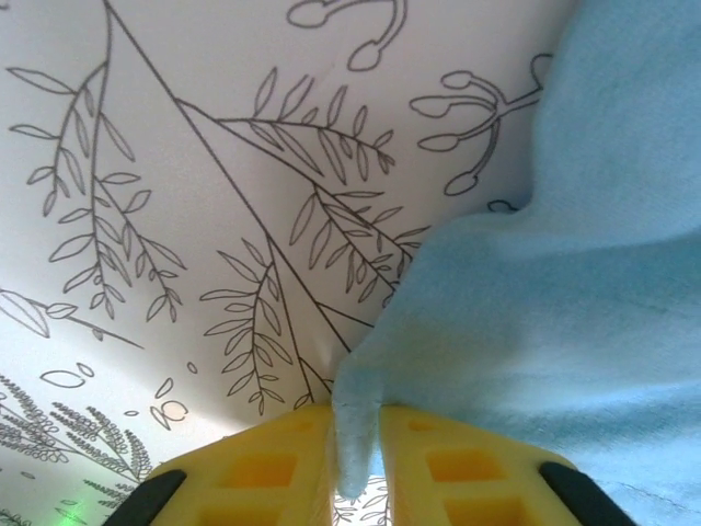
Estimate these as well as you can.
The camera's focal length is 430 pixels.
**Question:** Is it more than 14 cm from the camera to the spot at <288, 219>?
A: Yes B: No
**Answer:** B

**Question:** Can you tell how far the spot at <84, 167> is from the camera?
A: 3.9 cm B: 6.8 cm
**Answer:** B

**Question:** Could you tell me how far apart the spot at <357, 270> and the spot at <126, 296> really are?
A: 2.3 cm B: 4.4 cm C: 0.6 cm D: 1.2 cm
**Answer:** B

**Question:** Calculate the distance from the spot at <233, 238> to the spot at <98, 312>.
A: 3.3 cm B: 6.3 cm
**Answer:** A

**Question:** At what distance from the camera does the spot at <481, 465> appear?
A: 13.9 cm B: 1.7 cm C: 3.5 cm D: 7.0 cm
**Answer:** D

